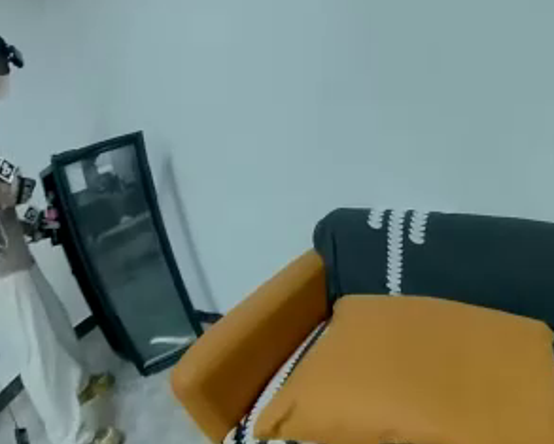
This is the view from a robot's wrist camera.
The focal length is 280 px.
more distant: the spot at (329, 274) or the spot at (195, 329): the spot at (195, 329)
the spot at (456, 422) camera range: 25 centimeters
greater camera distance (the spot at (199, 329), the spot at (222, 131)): the spot at (199, 329)
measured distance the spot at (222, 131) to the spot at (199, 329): 96 centimeters
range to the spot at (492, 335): 36 centimeters
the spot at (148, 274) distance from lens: 141 centimeters
